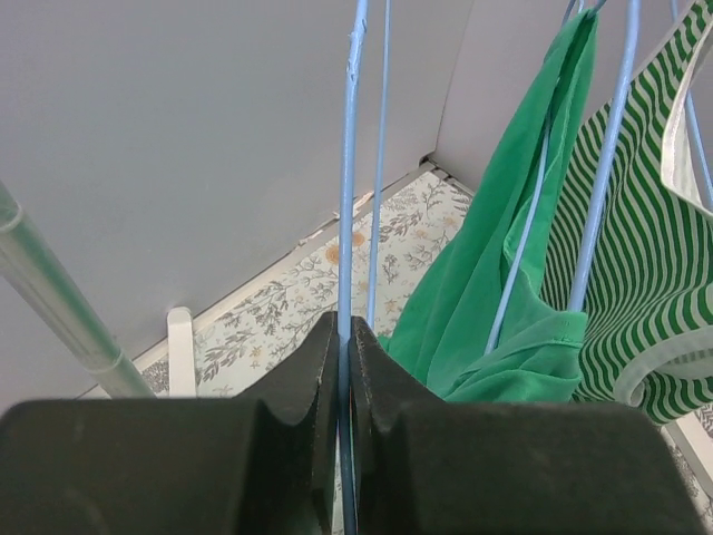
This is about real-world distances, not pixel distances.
Judging from the image, how far is pixel (x=265, y=98) from pixel (x=295, y=230)? Tell me briefly.
Around 22.7 cm, point to point.
What's the distance from my viewpoint to pixel (x=488, y=227)? Tell me briefly.
Close to 34.1 cm.
What's the as-the-crow-flies distance from pixel (x=372, y=36) to pixel (x=488, y=227)? Answer in a sentence.
It's about 31.5 cm.
pixel (x=408, y=132) further from lens than pixel (x=372, y=36)
(Y/N)
Y
Compare the depth of pixel (x=691, y=80) and pixel (x=295, y=230). Which is farther? Answer in a sentence.
I think pixel (x=295, y=230).
Pixel (x=265, y=98) is how far from the camera? Tell me briefly.
Looks like 46.6 cm.
From this vantage point, how far off is pixel (x=577, y=116)? Tell me briefly.
28.1 cm or so.
